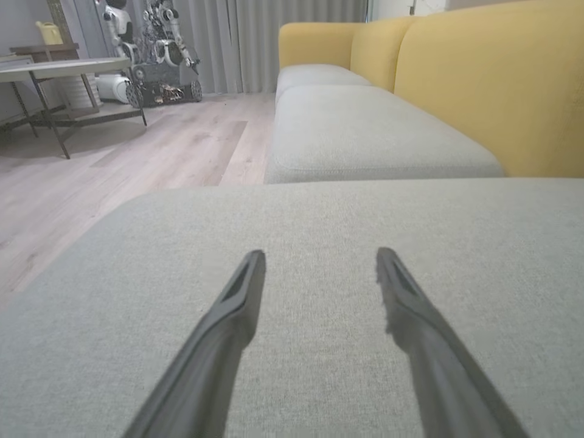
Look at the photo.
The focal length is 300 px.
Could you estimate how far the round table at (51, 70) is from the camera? The camera is separated from the round table at (51, 70) by 159.2 centimeters.
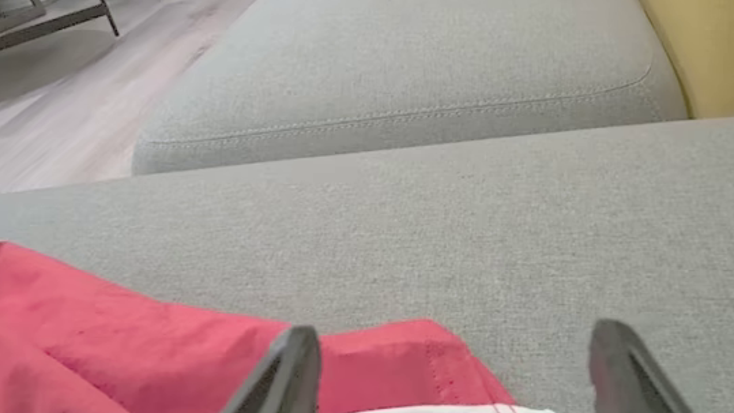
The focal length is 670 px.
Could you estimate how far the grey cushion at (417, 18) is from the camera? The camera is separated from the grey cushion at (417, 18) by 75.0 centimeters.
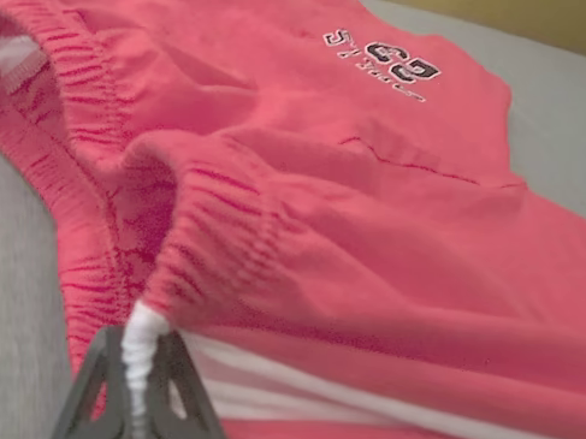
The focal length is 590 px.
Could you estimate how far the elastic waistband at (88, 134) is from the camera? The camera is separated from the elastic waistband at (88, 134) by 15.6 centimeters.
